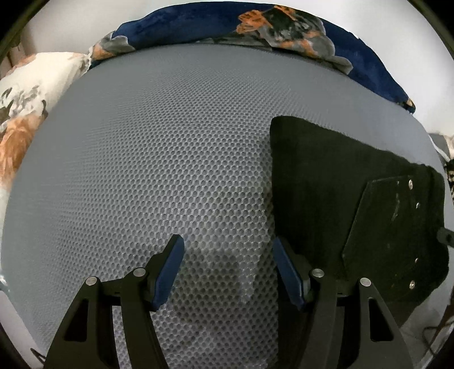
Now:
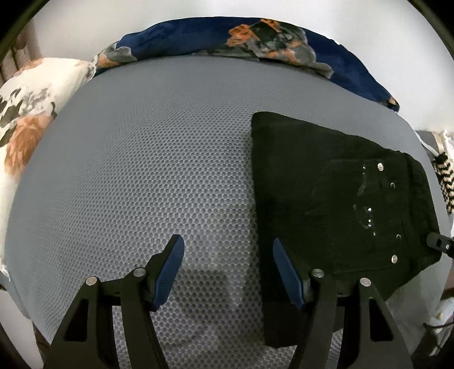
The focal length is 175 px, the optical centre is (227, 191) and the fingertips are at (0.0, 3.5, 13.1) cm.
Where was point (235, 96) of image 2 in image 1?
[247, 90]
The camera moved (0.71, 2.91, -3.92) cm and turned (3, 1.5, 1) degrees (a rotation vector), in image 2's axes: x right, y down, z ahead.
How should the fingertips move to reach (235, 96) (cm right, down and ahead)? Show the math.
Same point in image 1: (247, 90)
Lens distortion: too large to triangulate
Estimated depth ≈ 26.1 cm
Right of the camera ≈ 1.3 cm
Down from the camera ≈ -15.8 cm
From the fingertips = (right, down, depth) − fingertips = (1.3, -15.8, 26.1) − (0.0, 3.5, 13.1) = (1.3, -19.3, 13.0) cm
If I closed now, would that point be between the fingertips? no
